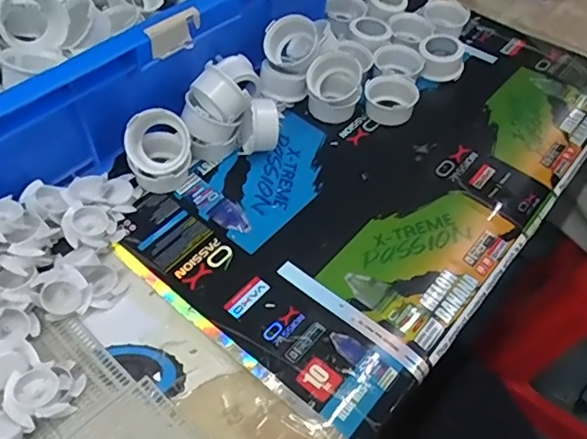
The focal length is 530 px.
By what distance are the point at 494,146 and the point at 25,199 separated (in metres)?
0.426

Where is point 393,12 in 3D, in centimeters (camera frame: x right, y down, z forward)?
(11.8, -24.2, 62.3)

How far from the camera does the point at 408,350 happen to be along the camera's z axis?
39.3 cm

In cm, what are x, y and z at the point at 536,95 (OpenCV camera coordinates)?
(25.9, -13.2, 56.7)

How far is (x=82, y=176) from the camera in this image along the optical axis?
462mm

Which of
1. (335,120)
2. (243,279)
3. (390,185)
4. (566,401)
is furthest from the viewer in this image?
(566,401)

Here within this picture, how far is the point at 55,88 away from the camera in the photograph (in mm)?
391

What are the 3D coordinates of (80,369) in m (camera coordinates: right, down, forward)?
(-0.153, 0.108, 0.382)

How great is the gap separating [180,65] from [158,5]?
9.5 centimetres

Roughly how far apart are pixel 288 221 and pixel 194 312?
116 millimetres

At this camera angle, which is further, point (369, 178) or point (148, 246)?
point (369, 178)

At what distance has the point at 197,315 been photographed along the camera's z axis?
0.410 metres

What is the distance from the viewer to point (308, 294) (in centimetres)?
42.4

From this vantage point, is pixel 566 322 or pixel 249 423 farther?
pixel 566 322

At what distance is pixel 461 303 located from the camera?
423 mm

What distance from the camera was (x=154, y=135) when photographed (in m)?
0.478

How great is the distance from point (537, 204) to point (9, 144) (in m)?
0.452

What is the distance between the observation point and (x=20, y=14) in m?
0.456

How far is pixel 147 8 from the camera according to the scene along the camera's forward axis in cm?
55.6

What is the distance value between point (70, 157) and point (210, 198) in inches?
4.84

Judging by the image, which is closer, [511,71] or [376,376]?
[376,376]

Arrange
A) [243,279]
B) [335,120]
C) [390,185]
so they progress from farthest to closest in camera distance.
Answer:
[335,120]
[390,185]
[243,279]

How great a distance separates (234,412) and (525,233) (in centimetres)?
29.1
